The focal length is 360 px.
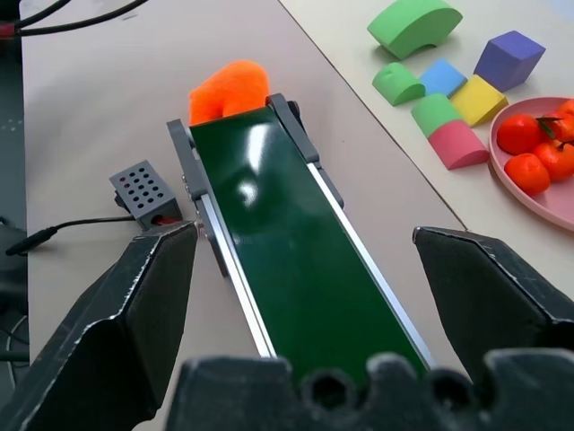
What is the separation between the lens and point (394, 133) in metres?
0.40

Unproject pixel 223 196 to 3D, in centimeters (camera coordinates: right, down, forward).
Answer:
(-4.3, -1.4, 26.5)

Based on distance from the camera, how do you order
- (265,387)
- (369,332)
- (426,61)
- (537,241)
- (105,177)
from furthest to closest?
(426,61) > (105,177) > (537,241) > (369,332) > (265,387)

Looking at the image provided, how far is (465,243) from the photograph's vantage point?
0.08m

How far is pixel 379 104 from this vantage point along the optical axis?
0.43 meters

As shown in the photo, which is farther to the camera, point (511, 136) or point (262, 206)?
point (511, 136)

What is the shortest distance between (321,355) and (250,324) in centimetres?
4.5

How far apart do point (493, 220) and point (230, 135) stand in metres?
0.26

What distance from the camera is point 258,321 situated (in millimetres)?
213

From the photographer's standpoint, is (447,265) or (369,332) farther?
(369,332)

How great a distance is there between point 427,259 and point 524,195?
0.29 metres

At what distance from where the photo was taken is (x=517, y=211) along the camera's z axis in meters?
0.34

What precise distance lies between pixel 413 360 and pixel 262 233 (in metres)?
0.12

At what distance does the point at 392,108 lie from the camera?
1.389 ft

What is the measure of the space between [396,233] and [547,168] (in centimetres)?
16.6

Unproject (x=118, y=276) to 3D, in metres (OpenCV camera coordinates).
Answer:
(-0.029, 0.011, 0.064)

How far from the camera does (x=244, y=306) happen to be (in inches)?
8.63

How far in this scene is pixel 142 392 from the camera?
0.07 meters

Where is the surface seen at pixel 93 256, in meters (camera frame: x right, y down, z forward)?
(-0.165, 0.036, 0.310)

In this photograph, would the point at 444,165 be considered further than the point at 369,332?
Yes

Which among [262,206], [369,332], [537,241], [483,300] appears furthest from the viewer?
[537,241]

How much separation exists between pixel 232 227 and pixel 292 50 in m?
0.34

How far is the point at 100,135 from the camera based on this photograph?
15.43 inches
